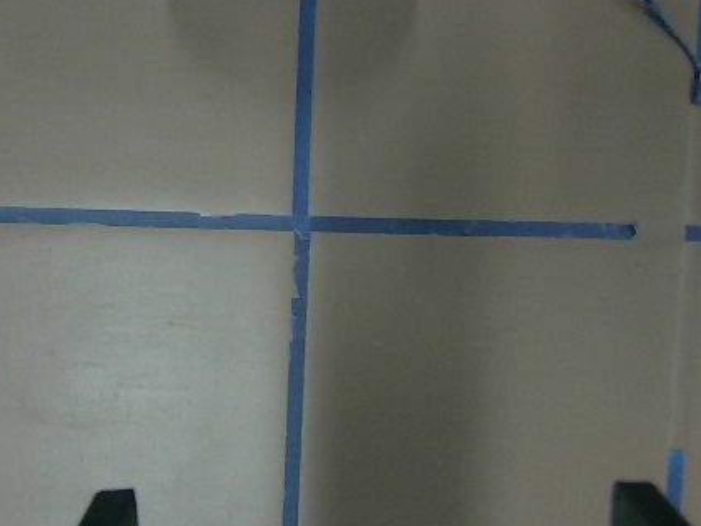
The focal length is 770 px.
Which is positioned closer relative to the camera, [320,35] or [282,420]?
[320,35]

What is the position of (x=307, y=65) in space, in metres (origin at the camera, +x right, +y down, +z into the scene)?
(-0.026, -0.121, 0.464)

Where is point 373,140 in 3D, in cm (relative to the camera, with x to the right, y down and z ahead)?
(1.4, -7.6, 47.4)

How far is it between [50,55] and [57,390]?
0.676 feet

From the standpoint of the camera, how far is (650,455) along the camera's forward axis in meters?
0.522

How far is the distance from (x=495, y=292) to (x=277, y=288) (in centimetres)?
13.8

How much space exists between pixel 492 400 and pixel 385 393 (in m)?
0.069

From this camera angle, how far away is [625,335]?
1.668ft

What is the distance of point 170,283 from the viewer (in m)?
0.475

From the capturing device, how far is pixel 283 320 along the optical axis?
0.486 meters

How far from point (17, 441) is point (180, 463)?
0.337 ft

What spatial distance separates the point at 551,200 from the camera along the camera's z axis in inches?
19.30

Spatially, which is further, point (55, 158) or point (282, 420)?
point (282, 420)

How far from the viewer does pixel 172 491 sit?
1.624 ft

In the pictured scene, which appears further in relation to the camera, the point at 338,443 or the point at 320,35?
the point at 338,443

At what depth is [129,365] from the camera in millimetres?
480

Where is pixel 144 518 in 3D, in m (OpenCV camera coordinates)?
(-0.132, 0.163, 0.496)

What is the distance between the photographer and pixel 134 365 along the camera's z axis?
0.480 metres

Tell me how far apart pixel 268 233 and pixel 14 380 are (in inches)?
7.21

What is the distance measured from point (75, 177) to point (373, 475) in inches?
10.49

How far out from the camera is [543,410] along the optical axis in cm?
51.1
